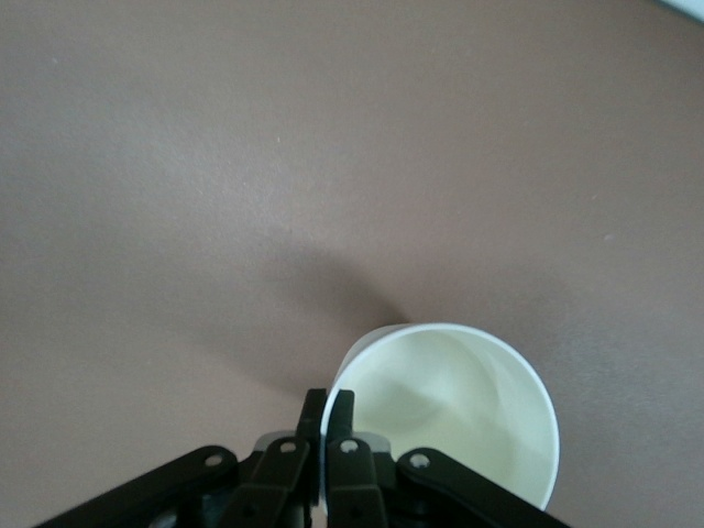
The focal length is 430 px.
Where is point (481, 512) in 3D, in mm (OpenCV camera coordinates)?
(27, 53, 92)

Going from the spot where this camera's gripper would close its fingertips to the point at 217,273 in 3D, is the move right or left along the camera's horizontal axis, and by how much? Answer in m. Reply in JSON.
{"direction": "left", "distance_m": 0.062}

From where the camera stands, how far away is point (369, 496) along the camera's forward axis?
9.1 centimetres

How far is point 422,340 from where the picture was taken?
0.21 m

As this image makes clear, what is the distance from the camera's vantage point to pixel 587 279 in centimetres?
22.0

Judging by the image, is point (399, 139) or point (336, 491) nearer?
point (336, 491)

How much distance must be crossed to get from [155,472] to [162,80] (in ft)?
0.63

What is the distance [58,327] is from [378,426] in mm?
175

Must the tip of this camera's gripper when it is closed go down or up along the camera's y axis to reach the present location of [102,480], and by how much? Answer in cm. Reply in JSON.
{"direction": "down", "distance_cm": 5.1}

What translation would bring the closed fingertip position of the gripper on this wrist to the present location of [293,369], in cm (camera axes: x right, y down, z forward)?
(-2.2, -1.0, 5.9)

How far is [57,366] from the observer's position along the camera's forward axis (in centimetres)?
22.4

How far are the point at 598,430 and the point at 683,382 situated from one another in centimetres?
5.1

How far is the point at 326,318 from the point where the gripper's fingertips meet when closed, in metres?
0.07

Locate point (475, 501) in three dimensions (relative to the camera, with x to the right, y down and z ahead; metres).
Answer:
(0.027, 0.052, 0.095)

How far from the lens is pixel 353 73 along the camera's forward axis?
0.714 ft

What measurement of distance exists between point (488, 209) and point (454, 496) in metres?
0.15

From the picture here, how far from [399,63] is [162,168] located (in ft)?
0.44

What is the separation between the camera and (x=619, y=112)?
21.7cm

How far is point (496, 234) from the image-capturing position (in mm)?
220

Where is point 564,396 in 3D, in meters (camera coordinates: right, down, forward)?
(0.110, 0.067, 0.223)

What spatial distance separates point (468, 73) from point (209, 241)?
0.521ft

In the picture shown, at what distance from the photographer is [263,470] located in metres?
0.11

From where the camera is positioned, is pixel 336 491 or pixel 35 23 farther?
pixel 35 23

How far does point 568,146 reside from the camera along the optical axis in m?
0.22
